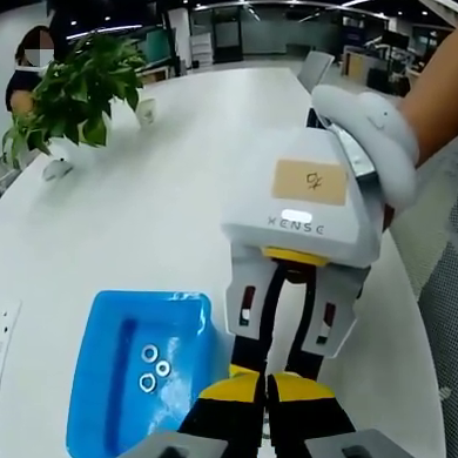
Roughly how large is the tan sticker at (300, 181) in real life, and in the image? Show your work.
Physical size ≈ 2.4 cm
Edge pixels: (274, 179), (347, 185)
Apparent size = √((347 - 274)² + (185 - 179)²) = 73 px
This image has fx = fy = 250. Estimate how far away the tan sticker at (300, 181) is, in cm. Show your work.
Depth = focal length × physical size / apparent size = 250 × 2.4 / 73 = 8.2 cm
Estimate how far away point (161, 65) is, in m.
1.160
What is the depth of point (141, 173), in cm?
42.8
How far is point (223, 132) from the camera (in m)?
0.521
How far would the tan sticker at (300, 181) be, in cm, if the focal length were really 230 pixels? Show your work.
Depth = focal length × physical size / apparent size = 230 × 2.4 / 73 = 7.6 cm
